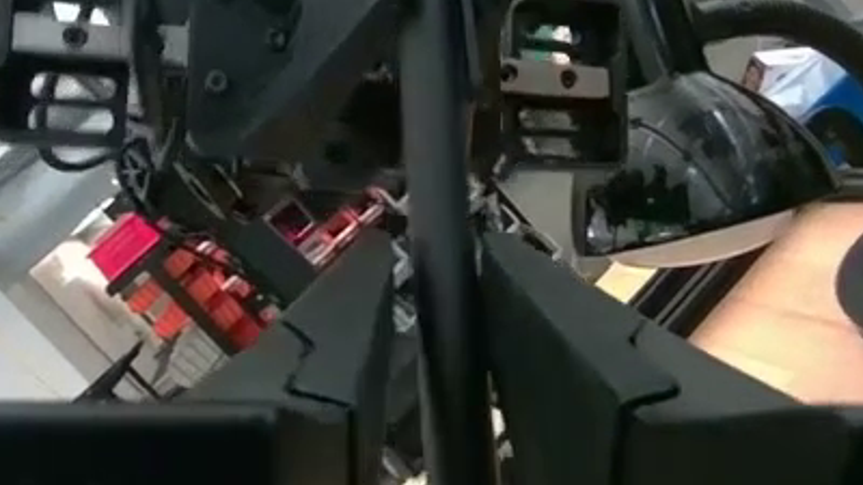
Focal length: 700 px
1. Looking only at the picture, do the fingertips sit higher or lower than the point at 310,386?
higher
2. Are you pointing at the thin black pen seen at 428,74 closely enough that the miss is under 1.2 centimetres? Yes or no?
no
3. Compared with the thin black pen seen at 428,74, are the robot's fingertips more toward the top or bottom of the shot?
bottom
